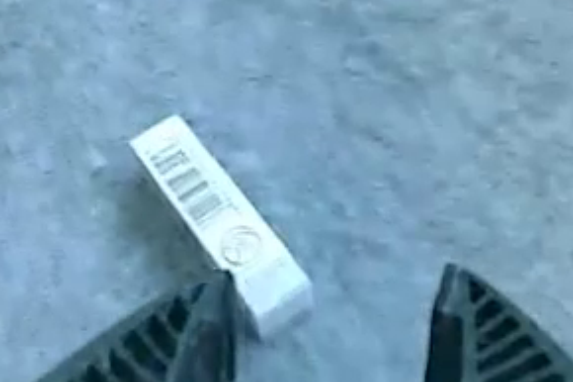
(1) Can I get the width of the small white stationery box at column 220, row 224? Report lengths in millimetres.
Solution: Around 15 millimetres, I'd say.
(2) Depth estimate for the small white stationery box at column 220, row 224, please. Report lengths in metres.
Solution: About 0.215 metres.
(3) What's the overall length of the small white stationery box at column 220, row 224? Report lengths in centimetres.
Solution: It comes to about 6.2 centimetres.
